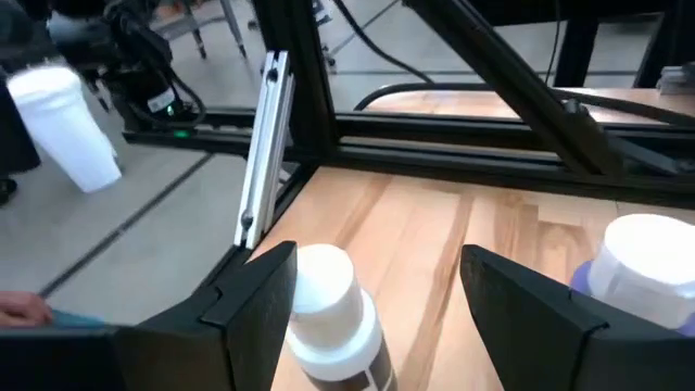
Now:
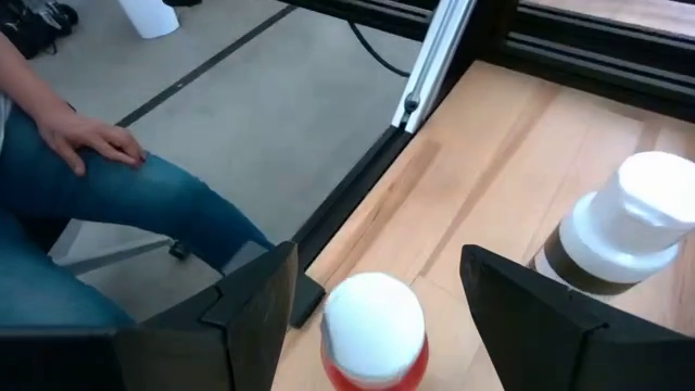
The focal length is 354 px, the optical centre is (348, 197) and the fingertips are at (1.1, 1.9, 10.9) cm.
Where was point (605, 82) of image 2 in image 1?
[426, 166]
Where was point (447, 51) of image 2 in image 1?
[269, 162]
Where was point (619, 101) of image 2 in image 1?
[438, 179]
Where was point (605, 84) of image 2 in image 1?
[426, 167]
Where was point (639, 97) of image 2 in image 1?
[452, 173]
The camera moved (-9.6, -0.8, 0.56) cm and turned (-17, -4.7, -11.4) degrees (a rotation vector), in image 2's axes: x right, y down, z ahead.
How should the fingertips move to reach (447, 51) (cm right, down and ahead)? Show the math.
Same point in image 1: (269, 162)
Lens distortion: small
With the camera's turn undone = (269, 162) rotated by (17, 4.7, 11.4) degrees = (314, 38)
Shift in x = 314 - 447 = -133 px
Pixels from centre = 314 - 348 = -34 px
Depth = (focal length * move right - pixels from centre * move ahead) / shift = (354 * (-9.6) - (-34) * 0.56) / (-133) = (-3398.4 - (-19.04)) / (-133) = -3379.36 / (-133) = 25.4 cm
Right of the camera = (x - centre x) * depth / focal length = (447 - 348) * 25.4 / 354 = 7.1 cm
Down from the camera = (y - centre y) * depth / focal length = (51 - 197) * 25.4 / 354 = -10.5 cm
From the fingertips = (right, down, depth) - fingertips = (7.1, -10.5, 25.4) - (1.1, 1.9, 10.9) = (6.0, -12.4, 14.5) cm
If I closed now, would that point be between the fingertips? no
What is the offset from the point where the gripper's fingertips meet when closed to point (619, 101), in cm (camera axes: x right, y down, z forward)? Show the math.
Same point in image 1: (438, 179)
Lens distortion: small
With the camera's turn undone = (438, 179) rotated by (17, 4.7, 11.4) degrees = (488, 91)
Shift in x = 488 - 619 = -131 px
Pixels from centre = 488 - 348 = 140 px
Depth = (focal length * move right - pixels from centre * move ahead) / shift = (354 * (-9.6) - 140 * 0.56) / (-131) = (-3398.4 - 78.4) / (-131) = -3476.8 / (-131) = 26.5 cm
Right of the camera: about 20.5 cm
Down from the camera: about -7.3 cm
From the fingertips = (right, down, depth) - fingertips = (20.5, -7.3, 26.5) - (1.1, 1.9, 10.9) = (19.4, -9.2, 15.6) cm
If I closed now, would that point be between the fingertips? no
